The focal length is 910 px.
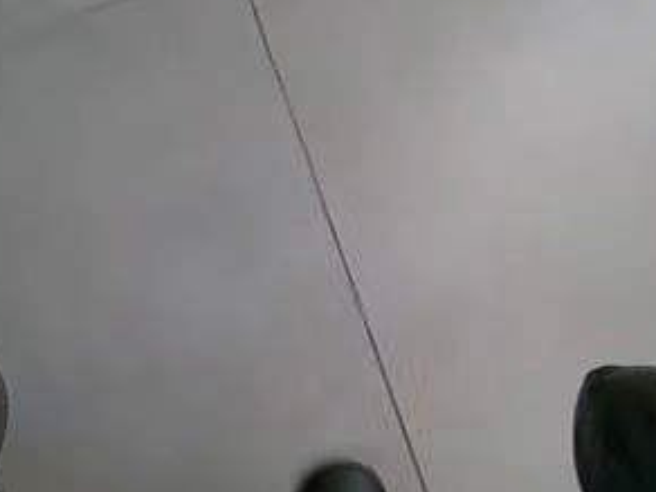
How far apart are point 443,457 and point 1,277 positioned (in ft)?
1.108

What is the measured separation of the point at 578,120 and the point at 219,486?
1.171 ft

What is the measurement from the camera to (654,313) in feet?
2.121

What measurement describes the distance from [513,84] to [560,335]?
7.00 inches

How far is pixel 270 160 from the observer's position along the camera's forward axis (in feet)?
2.138

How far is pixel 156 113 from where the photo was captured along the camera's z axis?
65.3 cm

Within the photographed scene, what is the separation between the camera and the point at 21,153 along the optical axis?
0.646 metres

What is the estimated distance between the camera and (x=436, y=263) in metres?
0.646

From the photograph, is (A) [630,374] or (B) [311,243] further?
(B) [311,243]

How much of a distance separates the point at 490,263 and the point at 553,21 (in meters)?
0.176

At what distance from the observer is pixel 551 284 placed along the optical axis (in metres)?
0.647

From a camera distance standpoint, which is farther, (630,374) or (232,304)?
(232,304)

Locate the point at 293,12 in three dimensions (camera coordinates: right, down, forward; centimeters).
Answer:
(-2.6, -16.6, 66.4)

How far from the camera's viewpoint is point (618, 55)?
0.670 metres

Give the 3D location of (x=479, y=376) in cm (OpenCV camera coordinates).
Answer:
(10.3, 9.0, 63.8)

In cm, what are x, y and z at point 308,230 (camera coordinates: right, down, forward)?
(-1.5, -1.0, 64.7)

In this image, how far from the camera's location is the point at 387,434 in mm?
632

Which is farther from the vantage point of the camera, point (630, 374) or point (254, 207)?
point (254, 207)

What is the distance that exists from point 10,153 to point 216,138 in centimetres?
15.1

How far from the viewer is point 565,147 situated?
0.659 metres

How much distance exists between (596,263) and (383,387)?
0.168 meters
